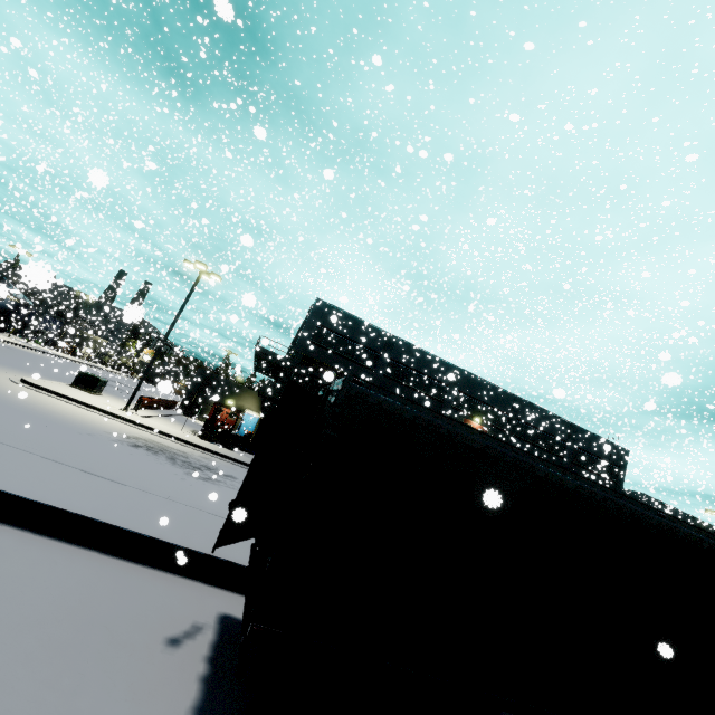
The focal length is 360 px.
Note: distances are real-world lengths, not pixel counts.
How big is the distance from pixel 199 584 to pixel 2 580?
2.80 metres

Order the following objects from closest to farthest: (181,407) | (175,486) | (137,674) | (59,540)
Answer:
(137,674)
(59,540)
(175,486)
(181,407)

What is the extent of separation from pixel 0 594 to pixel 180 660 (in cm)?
235

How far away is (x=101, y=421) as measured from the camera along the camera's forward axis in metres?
16.6

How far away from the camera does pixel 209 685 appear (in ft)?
14.1

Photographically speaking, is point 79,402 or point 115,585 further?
point 79,402

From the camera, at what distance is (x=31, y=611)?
4.34 metres

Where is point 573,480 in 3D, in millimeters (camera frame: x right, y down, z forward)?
(2884, 1647, 4770)

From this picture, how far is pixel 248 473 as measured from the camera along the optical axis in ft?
17.1

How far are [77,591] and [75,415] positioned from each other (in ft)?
45.3

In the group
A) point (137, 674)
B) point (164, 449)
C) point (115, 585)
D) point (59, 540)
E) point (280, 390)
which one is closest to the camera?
point (137, 674)

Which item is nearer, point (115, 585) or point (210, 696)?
point (210, 696)

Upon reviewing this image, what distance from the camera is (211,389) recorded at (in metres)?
38.3

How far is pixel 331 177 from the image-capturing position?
473cm

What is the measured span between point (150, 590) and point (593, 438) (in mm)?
47781

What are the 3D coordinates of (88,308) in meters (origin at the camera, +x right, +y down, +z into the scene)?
(-56.37, -10.20, 75.00)

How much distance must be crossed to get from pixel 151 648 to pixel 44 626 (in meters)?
1.24

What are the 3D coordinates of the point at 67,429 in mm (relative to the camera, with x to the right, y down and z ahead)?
(-10365, 2576, 12781)

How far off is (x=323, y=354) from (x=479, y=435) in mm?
29922

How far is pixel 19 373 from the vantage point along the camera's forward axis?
21125 millimetres

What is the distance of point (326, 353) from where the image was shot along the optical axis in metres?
34.2

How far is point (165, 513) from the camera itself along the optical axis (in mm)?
7879

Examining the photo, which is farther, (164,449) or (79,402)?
(79,402)
